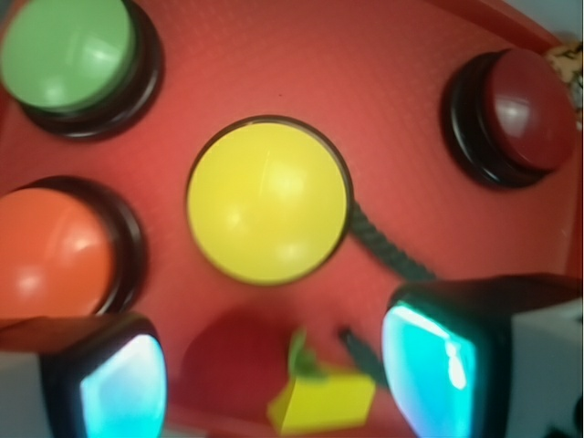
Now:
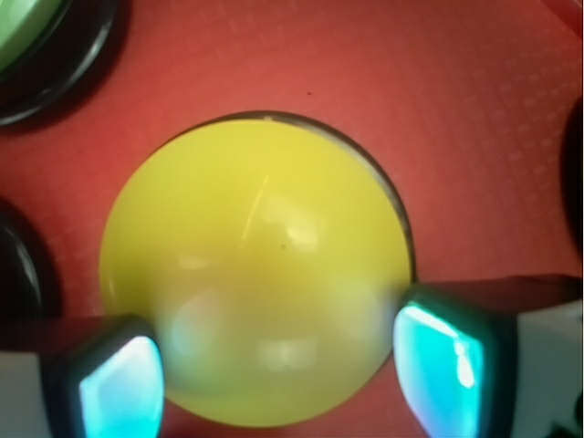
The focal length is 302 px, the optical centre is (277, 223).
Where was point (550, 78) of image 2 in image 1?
[432, 64]
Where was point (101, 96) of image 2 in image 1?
[154, 111]
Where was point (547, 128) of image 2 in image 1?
[431, 96]
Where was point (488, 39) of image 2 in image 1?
[387, 46]
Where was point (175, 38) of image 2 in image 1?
[195, 70]
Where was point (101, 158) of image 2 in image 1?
[160, 149]
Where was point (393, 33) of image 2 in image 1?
[326, 52]
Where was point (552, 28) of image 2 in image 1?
[434, 28]
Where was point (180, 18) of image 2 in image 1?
[195, 57]
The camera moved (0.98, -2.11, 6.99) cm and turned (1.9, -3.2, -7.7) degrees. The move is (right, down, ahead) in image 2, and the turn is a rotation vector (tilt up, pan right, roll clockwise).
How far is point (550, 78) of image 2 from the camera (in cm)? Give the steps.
In image 1: (432, 64)
Lens distortion: too large to triangulate
Depth by eye: about 10.5 cm
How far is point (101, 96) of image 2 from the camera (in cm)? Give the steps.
In image 1: (154, 111)
Lens distortion: too large to triangulate
Depth by eye: about 9.8 cm
